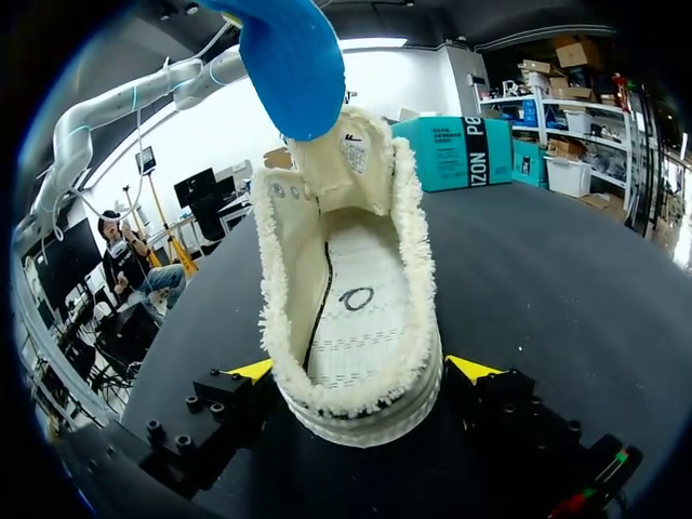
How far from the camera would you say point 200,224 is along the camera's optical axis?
221.6 centimetres

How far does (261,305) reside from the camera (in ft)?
0.608

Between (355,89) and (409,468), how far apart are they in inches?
145.41

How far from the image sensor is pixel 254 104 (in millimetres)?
2287

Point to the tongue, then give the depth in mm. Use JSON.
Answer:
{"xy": [351, 162], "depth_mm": 128}

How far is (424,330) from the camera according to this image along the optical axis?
0.216 ft

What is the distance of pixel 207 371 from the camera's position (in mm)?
126

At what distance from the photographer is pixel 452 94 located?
8.513 ft

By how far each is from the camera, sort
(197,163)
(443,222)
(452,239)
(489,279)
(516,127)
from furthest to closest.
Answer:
1. (197,163)
2. (516,127)
3. (443,222)
4. (452,239)
5. (489,279)

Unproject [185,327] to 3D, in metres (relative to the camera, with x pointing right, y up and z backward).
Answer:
(-0.179, -0.053, -0.177)

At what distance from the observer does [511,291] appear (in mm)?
140

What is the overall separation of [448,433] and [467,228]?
0.222 meters

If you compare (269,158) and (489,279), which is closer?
(489,279)

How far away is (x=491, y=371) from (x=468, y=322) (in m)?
0.054

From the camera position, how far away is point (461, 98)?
8.438ft

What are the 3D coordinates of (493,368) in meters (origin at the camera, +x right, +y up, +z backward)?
(0.069, -0.048, -0.097)

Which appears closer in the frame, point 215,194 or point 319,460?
point 319,460

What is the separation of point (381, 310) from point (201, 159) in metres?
3.752
